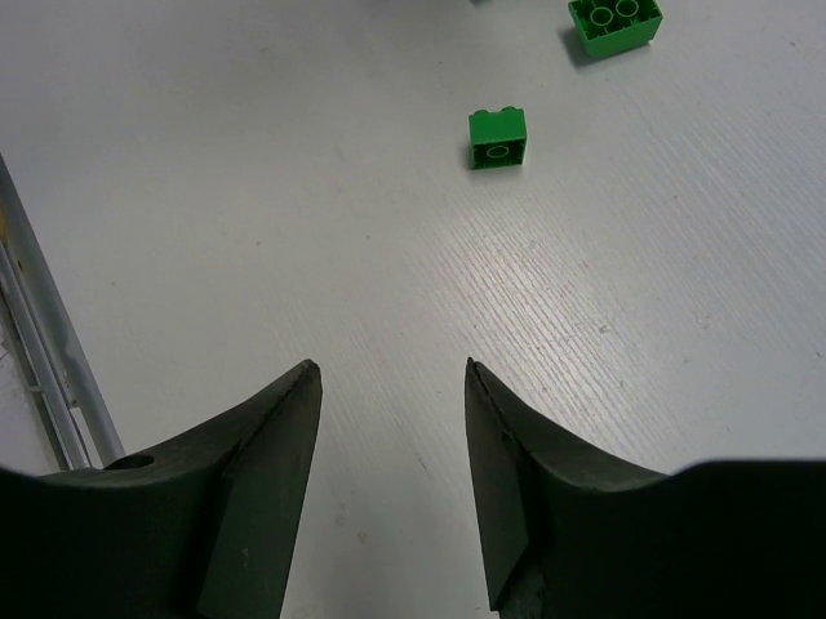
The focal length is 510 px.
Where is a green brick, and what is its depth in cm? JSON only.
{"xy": [614, 26], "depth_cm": 31.1}
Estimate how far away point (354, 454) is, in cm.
29.2
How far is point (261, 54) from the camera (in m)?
0.356
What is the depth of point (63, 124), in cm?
36.5
